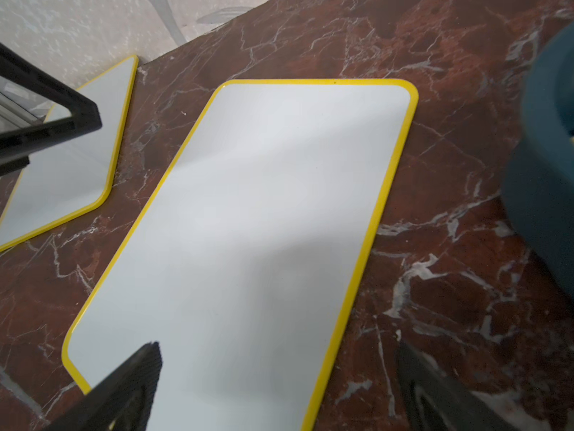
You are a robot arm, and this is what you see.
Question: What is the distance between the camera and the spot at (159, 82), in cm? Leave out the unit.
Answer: 34.8

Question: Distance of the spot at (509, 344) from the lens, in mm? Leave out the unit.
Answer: 119

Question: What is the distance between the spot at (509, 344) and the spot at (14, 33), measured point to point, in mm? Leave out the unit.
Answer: 692

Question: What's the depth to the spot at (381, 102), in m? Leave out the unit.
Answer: 0.199

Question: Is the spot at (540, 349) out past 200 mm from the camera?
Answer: No.

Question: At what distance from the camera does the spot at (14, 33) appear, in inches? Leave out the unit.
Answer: 14.7

